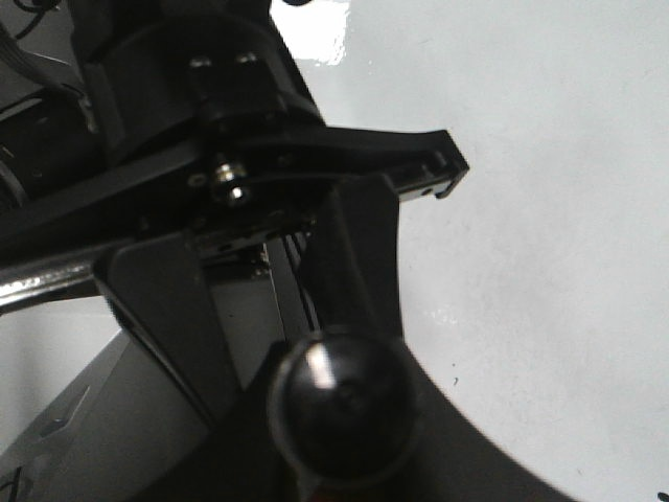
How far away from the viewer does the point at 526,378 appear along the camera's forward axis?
26.7cm

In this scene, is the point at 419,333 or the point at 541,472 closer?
the point at 541,472

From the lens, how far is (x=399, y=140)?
15.7 centimetres

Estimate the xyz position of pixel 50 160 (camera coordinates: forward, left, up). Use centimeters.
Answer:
(33.8, 18.9, 5.2)

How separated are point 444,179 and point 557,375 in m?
0.149

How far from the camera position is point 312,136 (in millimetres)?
138

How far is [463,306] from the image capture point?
30.5cm

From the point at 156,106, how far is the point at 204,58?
0.058 ft

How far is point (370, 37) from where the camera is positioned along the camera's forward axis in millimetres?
477

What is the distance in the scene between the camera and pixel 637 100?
30.1 cm

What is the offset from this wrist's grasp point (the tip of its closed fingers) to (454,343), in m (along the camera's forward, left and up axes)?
(0.180, -0.066, -0.028)

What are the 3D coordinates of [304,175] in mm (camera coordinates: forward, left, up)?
(142, 9, 18)

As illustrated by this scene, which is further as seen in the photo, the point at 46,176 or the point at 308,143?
the point at 46,176

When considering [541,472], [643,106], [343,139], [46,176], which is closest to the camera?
[343,139]

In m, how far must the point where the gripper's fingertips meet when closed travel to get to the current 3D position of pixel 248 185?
0.053

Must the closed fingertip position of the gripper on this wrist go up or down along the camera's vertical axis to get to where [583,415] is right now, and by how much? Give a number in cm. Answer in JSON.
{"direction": "down", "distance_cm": 5.2}

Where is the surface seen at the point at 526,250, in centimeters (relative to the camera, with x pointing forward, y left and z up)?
(29.9, -10.9, -0.6)

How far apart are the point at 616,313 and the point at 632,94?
0.443ft

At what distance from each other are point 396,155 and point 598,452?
0.179 m

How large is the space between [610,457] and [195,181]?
0.222 m

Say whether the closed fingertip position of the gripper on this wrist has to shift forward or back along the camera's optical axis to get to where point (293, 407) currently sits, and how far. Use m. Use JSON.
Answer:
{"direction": "back", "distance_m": 0.040}

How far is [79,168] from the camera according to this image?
34.9 cm

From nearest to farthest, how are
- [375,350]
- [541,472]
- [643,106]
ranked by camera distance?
[375,350]
[541,472]
[643,106]

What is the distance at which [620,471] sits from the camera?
0.751 feet

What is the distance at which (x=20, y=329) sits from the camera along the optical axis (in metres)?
0.411
